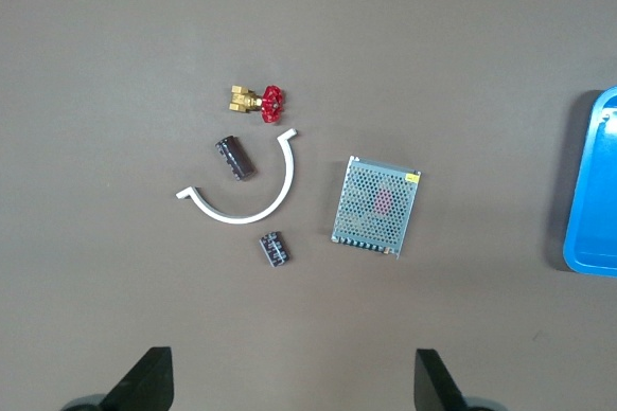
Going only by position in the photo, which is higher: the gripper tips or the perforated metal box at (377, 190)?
In the photo, the perforated metal box at (377, 190) appears higher than the gripper tips.
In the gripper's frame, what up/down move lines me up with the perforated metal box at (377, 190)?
The gripper should go 0.062 meters up.
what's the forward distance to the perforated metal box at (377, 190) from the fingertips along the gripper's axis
Estimated 0.417 meters.
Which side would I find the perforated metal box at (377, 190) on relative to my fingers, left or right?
right
